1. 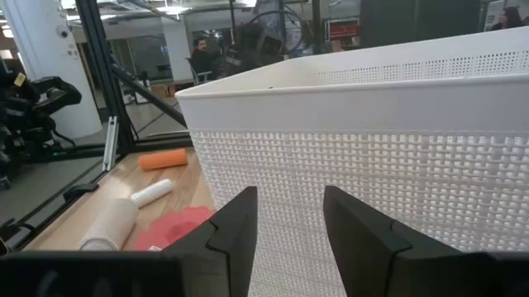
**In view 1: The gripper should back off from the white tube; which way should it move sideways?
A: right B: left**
A

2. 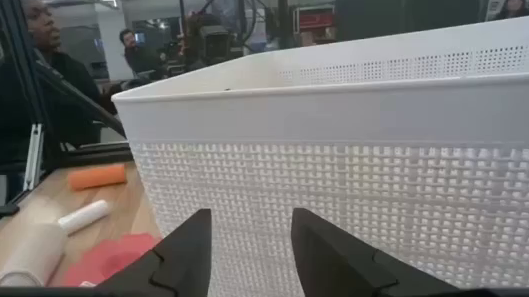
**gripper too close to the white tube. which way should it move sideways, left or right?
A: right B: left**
A

